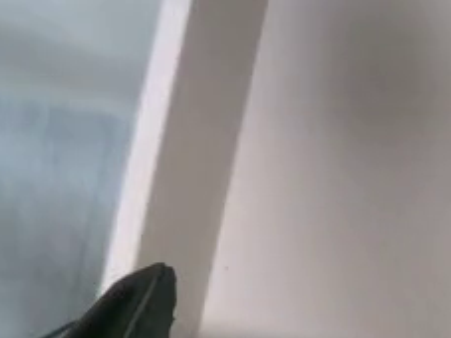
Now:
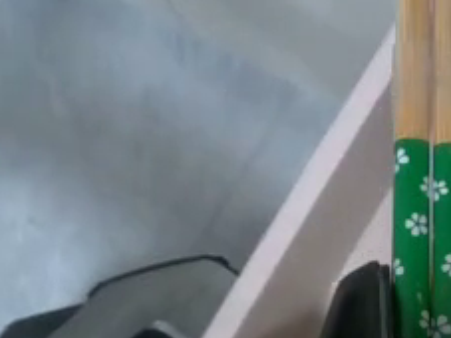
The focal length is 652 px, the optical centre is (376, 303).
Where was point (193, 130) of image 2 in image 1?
[23, 191]
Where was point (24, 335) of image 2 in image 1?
out of view
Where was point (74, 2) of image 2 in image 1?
out of view
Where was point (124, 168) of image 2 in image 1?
out of view
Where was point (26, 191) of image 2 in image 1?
out of view
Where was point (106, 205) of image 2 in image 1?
out of view
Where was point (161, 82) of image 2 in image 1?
out of view
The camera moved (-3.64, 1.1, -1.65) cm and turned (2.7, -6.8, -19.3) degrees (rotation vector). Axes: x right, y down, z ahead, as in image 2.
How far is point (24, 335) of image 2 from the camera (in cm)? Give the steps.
In image 1: out of view, so can't triangulate
Depth by eye: about 77.8 cm
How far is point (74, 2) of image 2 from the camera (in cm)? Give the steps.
In image 1: out of view, so can't triangulate
Depth by eye: about 104.8 cm
